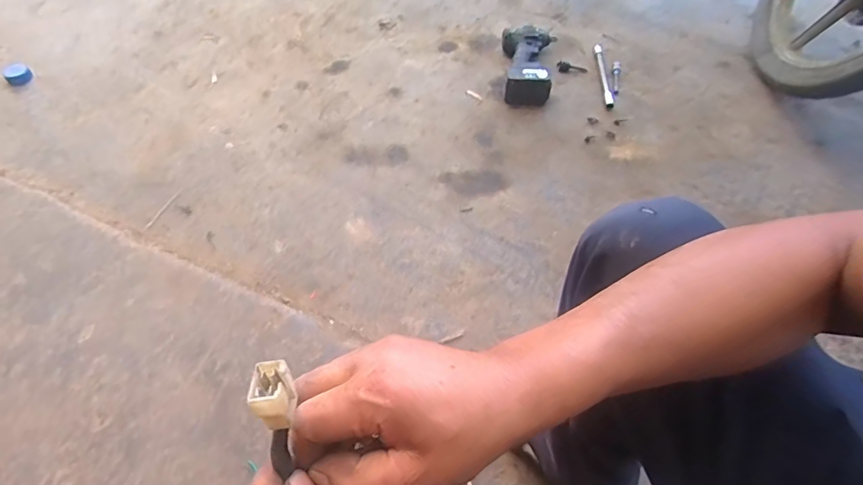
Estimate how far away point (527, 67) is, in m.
1.222
